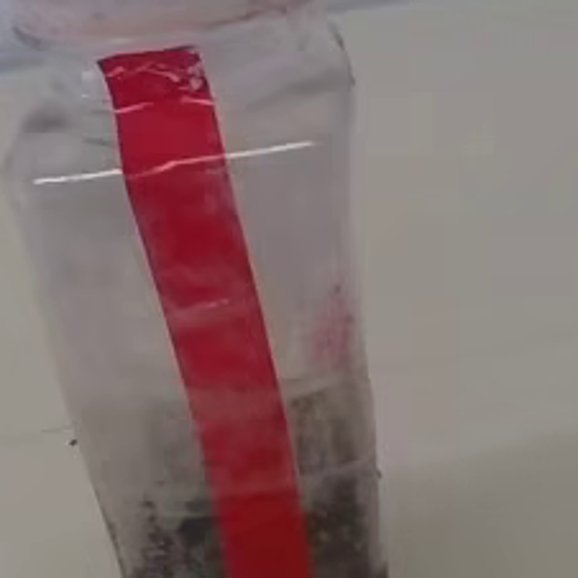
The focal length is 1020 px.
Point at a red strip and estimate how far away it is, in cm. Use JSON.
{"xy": [180, 190], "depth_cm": 12.6}
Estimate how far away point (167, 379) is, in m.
0.141
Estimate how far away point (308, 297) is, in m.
0.136
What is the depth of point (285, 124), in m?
0.127
